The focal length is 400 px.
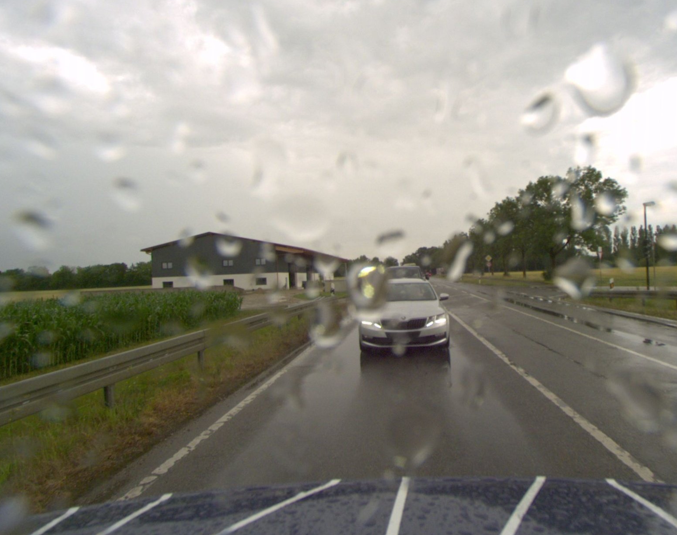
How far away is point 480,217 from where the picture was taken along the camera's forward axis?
74439 millimetres

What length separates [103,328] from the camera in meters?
14.8

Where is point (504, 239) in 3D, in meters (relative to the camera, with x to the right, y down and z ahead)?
(24.75, -4.14, 55.66)

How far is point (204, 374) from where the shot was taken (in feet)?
22.5

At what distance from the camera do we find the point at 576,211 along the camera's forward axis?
4421 centimetres

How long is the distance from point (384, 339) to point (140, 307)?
42.6ft

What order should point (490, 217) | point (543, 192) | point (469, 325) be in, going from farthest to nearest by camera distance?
1. point (490, 217)
2. point (543, 192)
3. point (469, 325)

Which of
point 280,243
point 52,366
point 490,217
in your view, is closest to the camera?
point 52,366

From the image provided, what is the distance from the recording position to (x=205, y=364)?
785 cm

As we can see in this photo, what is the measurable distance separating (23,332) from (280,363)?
939 cm

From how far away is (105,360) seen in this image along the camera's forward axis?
44.6 ft

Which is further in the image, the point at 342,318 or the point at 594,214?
the point at 594,214

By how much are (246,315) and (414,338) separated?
1807cm

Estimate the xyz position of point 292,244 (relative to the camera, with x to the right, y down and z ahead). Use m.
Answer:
(-7.09, -3.82, 71.57)

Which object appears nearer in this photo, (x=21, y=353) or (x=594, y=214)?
(x=21, y=353)

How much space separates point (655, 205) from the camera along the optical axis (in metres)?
18.1

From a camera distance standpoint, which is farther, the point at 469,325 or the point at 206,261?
the point at 206,261

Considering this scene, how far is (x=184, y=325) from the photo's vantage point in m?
19.7

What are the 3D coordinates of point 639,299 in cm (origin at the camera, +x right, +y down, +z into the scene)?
(1126, 118, 1313)

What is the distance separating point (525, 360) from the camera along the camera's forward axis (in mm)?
6759

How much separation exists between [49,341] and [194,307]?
25.6 ft

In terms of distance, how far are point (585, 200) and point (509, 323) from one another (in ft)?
116

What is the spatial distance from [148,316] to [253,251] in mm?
57539
